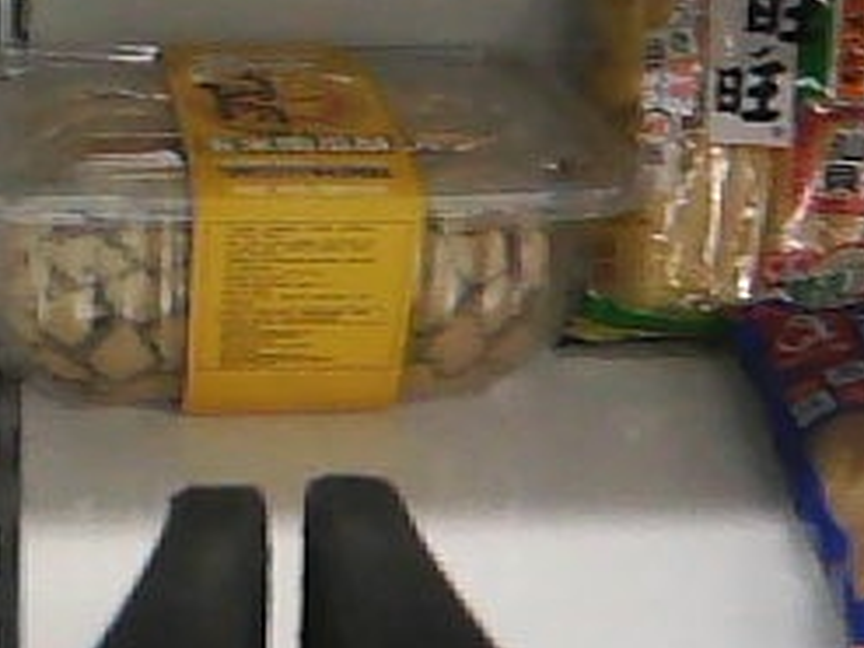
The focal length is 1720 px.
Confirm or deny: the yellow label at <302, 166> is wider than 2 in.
Yes.
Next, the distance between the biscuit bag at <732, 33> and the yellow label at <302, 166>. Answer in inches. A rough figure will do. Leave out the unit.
7
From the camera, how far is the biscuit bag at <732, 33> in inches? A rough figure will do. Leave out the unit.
25
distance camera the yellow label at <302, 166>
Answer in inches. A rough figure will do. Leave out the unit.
22
